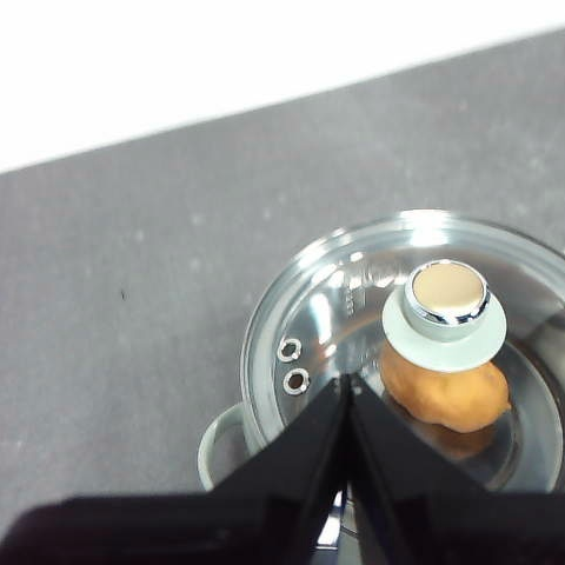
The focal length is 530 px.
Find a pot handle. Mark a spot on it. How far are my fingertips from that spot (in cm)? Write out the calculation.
Where the fingertips would meet: at (346, 391), depth ~ 13.3 cm
Pot handle: at (232, 418), depth ~ 33.4 cm
Ahead = object depth - fingertip depth = 33.4 - 13.3 = 20.1 cm
Right of the fingertips ~ -7.1 cm
Down from the fingertips ~ 5.8 cm
Distance = sqrt(ahead**2 + right**2 + down**2) = sqrt(20.1**2 + (-7.1)**2 + 5.8**2) = 22.1 cm
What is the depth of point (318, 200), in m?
0.64
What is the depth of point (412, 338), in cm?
30.1
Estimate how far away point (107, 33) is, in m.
0.64
